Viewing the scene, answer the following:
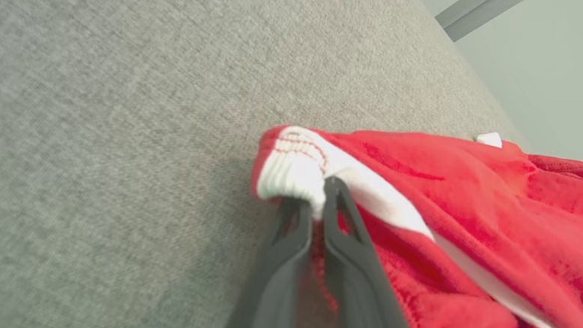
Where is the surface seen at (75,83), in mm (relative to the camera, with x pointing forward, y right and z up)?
(93, -53, 20)

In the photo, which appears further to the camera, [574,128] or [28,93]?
[574,128]

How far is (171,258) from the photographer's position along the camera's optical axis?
0.095 metres

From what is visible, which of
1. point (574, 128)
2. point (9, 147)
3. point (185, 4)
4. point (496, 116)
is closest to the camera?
point (9, 147)

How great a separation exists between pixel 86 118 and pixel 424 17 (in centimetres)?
29.2

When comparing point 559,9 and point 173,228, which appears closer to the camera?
point 173,228

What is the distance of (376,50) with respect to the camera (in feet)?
0.678

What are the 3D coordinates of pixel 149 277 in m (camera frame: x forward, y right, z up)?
(0.090, -0.034, -0.028)

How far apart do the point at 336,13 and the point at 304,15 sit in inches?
1.20

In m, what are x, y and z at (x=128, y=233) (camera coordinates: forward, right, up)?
(0.090, -0.039, -0.017)

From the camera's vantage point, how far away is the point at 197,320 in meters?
0.094

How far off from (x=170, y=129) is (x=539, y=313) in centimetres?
13.5

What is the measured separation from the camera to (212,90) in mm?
119

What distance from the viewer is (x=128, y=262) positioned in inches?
3.46

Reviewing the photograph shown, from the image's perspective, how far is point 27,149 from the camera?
82 millimetres

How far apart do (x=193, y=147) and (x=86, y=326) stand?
5.2 centimetres

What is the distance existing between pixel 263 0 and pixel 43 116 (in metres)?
0.098

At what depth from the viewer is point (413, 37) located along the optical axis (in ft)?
0.854

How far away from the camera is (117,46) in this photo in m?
0.103

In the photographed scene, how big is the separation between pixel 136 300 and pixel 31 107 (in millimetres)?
50

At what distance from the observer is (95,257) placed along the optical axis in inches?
3.31

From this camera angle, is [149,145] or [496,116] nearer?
[149,145]

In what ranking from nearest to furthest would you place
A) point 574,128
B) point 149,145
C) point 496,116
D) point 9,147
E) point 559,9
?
point 9,147, point 149,145, point 496,116, point 559,9, point 574,128
